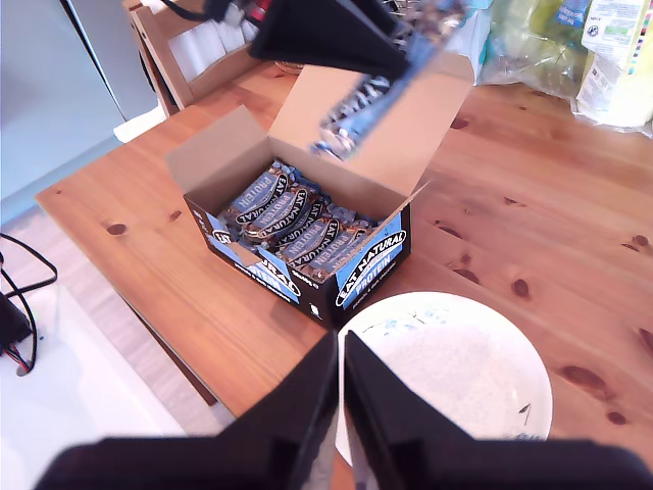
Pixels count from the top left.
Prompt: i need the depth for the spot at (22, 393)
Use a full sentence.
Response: As far as I can tell, the spot at (22, 393) is 49.1 cm from the camera.

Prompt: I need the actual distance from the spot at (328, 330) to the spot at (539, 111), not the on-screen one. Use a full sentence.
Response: The distance of the spot at (328, 330) from the spot at (539, 111) is about 48.4 cm.

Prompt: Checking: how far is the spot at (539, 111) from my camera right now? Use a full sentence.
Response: Along the camera's viewing axis, the spot at (539, 111) is 70.8 cm out.

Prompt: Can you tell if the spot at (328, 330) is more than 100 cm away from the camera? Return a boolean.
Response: False

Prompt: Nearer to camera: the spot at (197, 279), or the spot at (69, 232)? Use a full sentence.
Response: Weighing the spot at (197, 279) against the spot at (69, 232) for camera distance, the nearer is the spot at (197, 279).

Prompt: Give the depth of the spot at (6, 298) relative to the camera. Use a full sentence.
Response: In this image, the depth of the spot at (6, 298) is roughly 51.1 cm.

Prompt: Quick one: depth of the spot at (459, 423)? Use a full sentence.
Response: Seen from the camera, the spot at (459, 423) lies at a depth of 40.4 cm.

